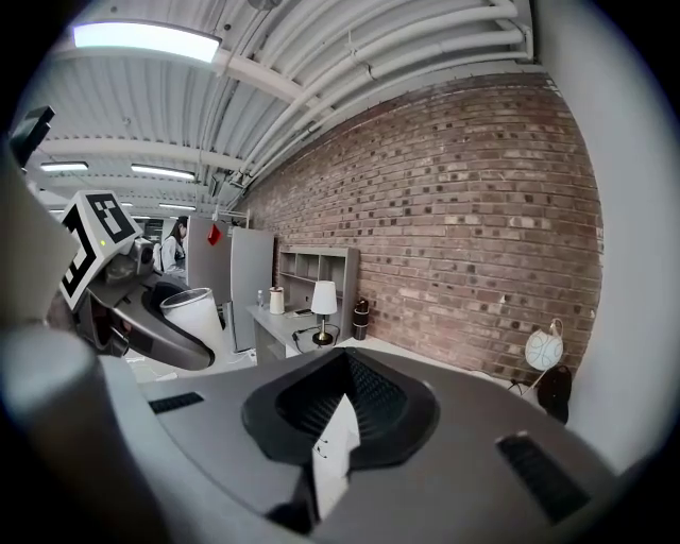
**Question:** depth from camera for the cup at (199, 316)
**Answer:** About 11.1 centimeters.

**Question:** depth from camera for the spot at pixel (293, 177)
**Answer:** About 169.4 centimeters.

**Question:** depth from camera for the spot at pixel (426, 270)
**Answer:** About 80.0 centimeters.

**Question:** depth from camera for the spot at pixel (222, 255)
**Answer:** About 138.7 centimeters.

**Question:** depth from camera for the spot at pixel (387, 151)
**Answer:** About 91.9 centimeters.

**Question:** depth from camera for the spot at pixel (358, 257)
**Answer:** About 107.8 centimeters.

